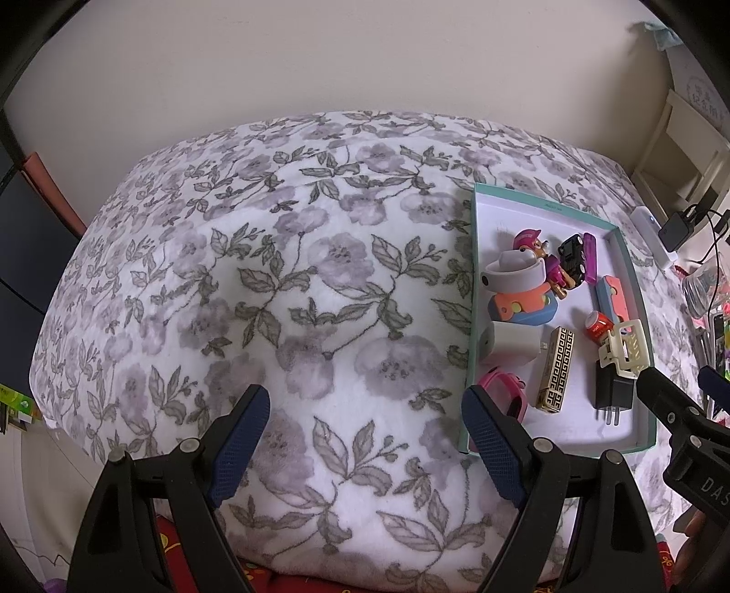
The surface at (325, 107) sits forty-five centimetres from the camera.
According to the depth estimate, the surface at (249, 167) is thirty-nine centimetres from the camera.
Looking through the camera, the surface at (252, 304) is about twenty-seven centimetres away.
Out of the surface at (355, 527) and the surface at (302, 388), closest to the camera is the surface at (355, 527).
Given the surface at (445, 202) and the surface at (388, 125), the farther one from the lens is the surface at (388, 125).
